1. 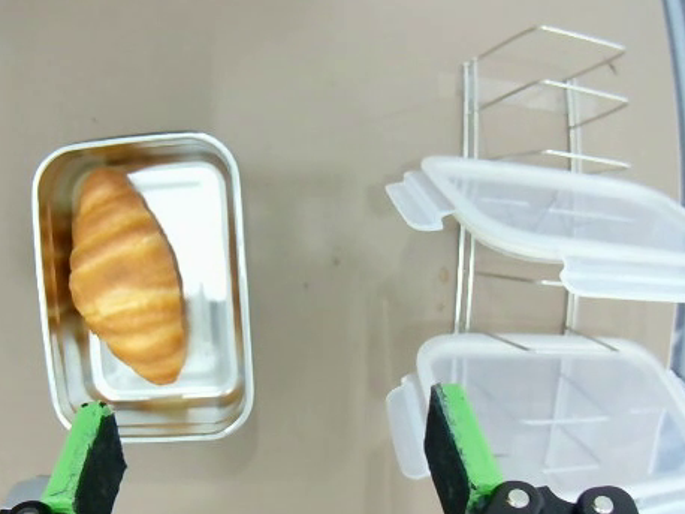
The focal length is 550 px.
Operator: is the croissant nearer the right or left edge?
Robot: Left.
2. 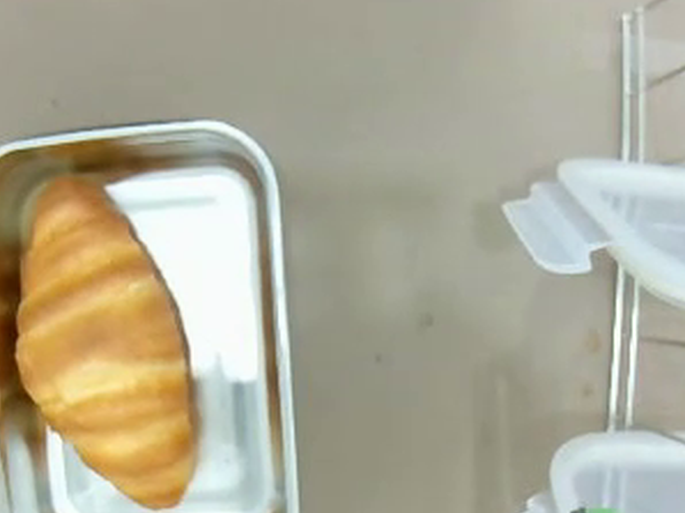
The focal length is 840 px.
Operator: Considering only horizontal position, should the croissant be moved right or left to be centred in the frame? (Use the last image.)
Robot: Right.
